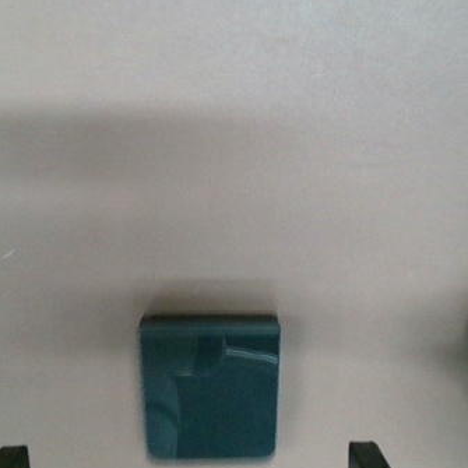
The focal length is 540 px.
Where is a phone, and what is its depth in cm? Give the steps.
Pixel: (208, 387)
Edge pixels: (141, 388), (278, 388)
Size in the image = 278 − 141 = 137 px
Physical size ≈ 6.9 cm
Depth = focal length × physical size ÷ size in the image = 540 × 6.9 ÷ 137 = 27.2 cm
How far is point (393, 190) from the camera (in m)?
0.257
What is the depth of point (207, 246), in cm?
26.5
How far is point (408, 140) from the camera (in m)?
0.249
